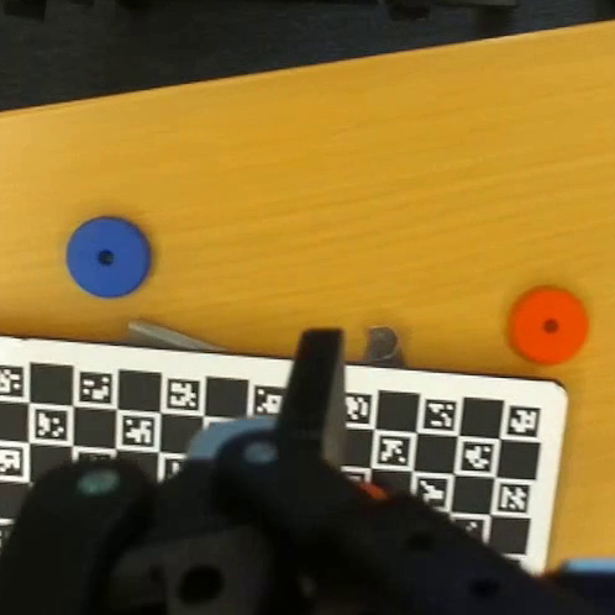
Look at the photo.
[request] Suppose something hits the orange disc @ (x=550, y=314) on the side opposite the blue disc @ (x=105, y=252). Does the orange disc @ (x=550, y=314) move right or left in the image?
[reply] Left
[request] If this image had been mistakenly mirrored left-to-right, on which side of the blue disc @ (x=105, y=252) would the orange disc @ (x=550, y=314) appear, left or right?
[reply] Left
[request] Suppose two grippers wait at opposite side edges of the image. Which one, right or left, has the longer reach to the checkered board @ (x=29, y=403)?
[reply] Right
